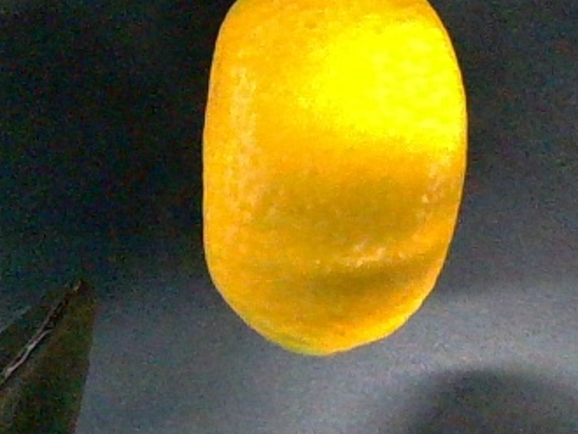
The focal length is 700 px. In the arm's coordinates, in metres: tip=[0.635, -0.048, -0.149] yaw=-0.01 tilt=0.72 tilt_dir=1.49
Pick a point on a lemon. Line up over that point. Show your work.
Lemon: pixel (337, 104)
Spot straight below the gripper: (355, 302)
Error right in the image ≈ -0.004 m
Error up in the image ≈ 0.032 m
Image right, in the arm's axes = (cos(yaw), sin(yaw)) = (cos(-0.01), sin(-0.01)) = (1.000, -0.010)
Image up, in the arm's axes = (-sin(yaw), cos(yaw)) = (0.010, 1.000)
Move = error right × image right + error up × image up = -0.004 × (1.000, -0.010) + 0.032 × (0.010, 1.000) = (-0.004, 0.032) m
New position = tip + move = (0.635, -0.048) + (-0.004, 0.032) = (0.631, -0.016) m
Length of the move = √((-0.004)² + 0.032²) = 0.032 m
Already lined up (within 0.02 m)? 0.032 ≥ 0.02, so no
